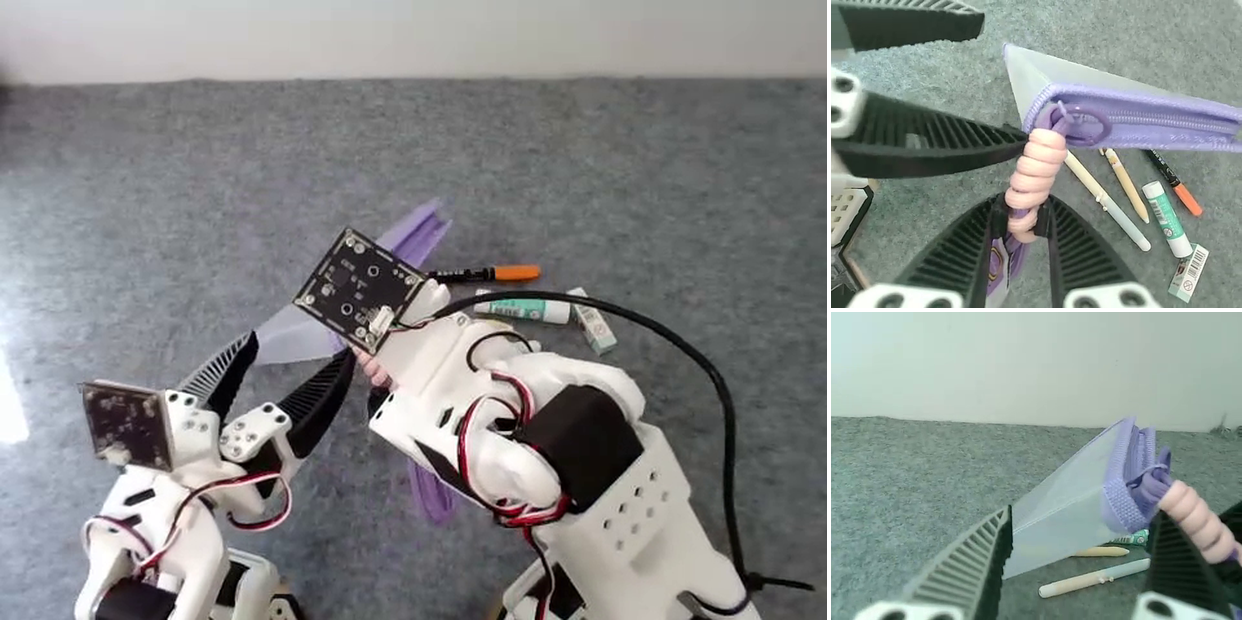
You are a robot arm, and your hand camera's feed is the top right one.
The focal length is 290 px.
1. Measure the point at <844, 232> to the pens at <1108, 203>, straight line. In inches, please.
9.9 inches
2. Measure the point at <953, 10> to the point at <924, 194>, straight line. In inches, please.
7.9 inches
3. Measure the point at <849, 225> to the point at <958, 160>, straight line. In inches, please.
9.1 inches
4. Measure the point at <980, 260> to the point at <1210, 183>, straight line. In inches, please.
12.8 inches
